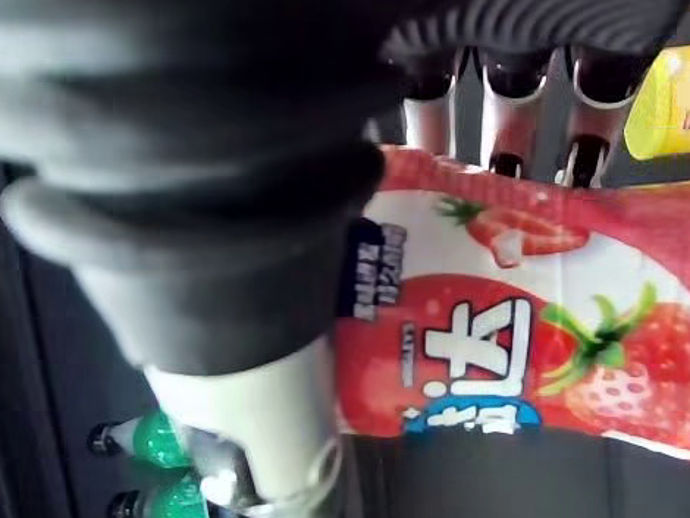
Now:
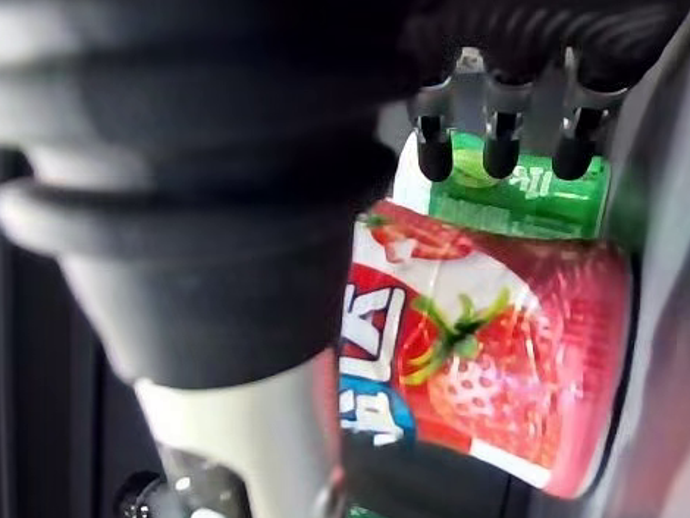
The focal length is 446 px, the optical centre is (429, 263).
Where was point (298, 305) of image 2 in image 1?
on the gripper
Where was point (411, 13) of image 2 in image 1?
on the gripper
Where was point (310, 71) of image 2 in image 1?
on the gripper
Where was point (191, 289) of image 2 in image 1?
on the gripper
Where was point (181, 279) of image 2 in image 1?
on the gripper
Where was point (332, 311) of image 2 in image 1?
on the gripper
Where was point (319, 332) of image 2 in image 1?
on the gripper
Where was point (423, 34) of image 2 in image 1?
on the gripper
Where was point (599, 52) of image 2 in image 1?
on the gripper
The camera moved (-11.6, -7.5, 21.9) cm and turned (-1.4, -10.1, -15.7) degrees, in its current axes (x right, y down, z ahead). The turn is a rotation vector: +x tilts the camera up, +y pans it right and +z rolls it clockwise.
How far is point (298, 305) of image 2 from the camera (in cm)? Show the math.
In image 1: it moves with the camera, so can't triangulate
Depth by eye ≈ 6.3 cm
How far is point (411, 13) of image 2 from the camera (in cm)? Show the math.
In image 1: it moves with the camera, so can't triangulate
Depth by eye ≈ 6.1 cm
